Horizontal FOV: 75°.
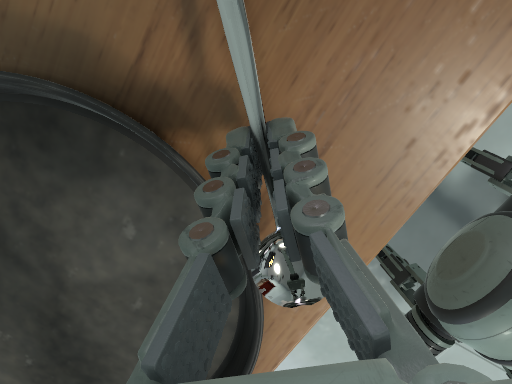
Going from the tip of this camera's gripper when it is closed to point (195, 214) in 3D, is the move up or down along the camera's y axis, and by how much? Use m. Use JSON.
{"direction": "down", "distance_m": 0.029}

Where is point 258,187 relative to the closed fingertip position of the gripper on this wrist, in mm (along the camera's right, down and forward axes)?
(-3, 12, 1)

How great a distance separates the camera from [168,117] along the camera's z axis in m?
0.204

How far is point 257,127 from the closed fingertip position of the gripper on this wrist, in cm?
1.6

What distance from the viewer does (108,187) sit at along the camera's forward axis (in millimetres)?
219

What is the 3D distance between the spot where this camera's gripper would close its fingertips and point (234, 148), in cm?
1.7

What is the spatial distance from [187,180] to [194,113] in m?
0.043

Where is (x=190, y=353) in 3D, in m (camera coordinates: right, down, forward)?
(-0.015, 0.038, 0.078)

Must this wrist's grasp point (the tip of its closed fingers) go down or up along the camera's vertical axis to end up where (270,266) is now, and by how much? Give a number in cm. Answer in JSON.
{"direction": "down", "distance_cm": 5.6}

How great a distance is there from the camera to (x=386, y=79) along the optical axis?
0.617 ft

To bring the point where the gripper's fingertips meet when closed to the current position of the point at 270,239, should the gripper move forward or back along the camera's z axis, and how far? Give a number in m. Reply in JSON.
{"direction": "forward", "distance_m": 0.031}

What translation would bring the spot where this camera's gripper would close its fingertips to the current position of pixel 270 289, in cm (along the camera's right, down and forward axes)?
(0.4, 6.9, 3.9)

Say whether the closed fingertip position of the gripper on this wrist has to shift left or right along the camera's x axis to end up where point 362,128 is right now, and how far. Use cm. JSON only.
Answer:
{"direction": "right", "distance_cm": 6.0}

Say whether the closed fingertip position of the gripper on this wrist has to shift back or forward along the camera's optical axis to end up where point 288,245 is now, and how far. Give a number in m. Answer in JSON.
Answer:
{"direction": "back", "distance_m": 0.044}

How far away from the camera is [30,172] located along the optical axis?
0.219 m

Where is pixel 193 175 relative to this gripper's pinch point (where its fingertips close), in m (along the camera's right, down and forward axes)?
(-0.040, 0.004, 0.042)

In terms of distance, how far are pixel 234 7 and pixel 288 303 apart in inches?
5.97

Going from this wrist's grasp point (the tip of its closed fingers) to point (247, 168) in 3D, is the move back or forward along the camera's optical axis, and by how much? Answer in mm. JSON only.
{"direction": "back", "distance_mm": 23}

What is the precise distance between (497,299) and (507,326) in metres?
0.047

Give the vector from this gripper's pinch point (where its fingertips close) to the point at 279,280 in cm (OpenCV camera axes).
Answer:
(0.9, 6.5, 4.2)
